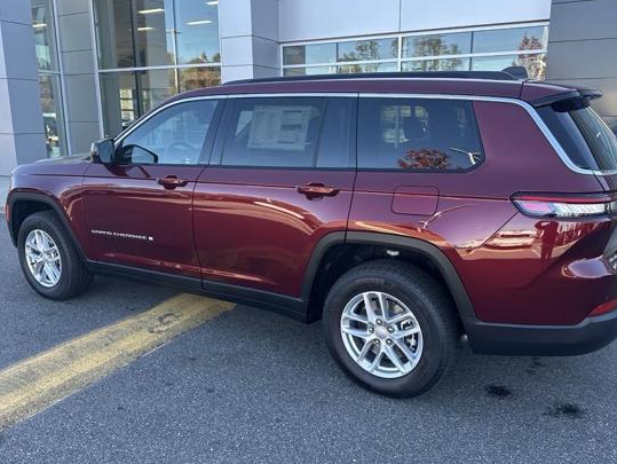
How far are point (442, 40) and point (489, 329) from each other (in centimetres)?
913

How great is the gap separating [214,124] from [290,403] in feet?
6.32

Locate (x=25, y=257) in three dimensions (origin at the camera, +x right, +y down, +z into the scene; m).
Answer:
(-2.48, 0.22, 4.78)

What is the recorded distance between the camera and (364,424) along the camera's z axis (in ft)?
9.47

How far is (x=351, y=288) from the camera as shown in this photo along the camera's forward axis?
10.2 ft

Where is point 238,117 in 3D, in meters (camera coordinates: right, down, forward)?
(-0.47, -0.78, 3.64)

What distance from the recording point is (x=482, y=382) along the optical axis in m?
3.31

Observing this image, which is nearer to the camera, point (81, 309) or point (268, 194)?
point (268, 194)

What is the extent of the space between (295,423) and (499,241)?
57.3 inches

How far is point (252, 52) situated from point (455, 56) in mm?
4220

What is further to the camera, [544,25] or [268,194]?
[544,25]

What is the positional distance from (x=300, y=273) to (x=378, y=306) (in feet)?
1.72

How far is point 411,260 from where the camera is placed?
3072 mm

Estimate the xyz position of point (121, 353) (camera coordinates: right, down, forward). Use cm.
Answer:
(-128, 83, 370)

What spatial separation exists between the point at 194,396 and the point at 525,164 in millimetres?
2264

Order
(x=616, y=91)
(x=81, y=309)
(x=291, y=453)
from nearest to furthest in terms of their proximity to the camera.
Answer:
1. (x=291, y=453)
2. (x=81, y=309)
3. (x=616, y=91)

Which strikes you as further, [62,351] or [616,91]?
[616,91]

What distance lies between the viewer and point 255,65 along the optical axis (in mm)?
11532

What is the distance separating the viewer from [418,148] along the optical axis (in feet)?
9.78

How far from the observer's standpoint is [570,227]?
8.33 ft

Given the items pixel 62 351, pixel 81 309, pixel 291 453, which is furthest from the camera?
pixel 81 309

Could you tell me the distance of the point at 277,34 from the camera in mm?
12160

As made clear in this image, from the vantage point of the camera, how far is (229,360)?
11.9ft
